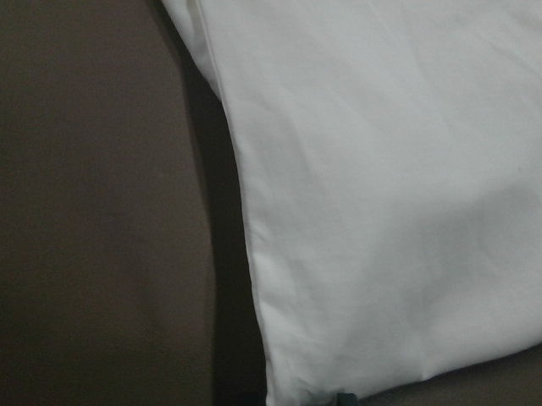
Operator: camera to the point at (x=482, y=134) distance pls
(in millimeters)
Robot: approx. 229 millimeters
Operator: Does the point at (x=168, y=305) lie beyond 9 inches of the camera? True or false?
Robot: false
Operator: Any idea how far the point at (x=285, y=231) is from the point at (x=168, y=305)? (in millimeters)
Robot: approx. 60 millimeters
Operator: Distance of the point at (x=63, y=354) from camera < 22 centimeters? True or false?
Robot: true
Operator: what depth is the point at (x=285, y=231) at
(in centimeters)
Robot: approx. 17.7 centimeters
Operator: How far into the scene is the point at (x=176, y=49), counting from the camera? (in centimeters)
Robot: approx. 20.1 centimeters
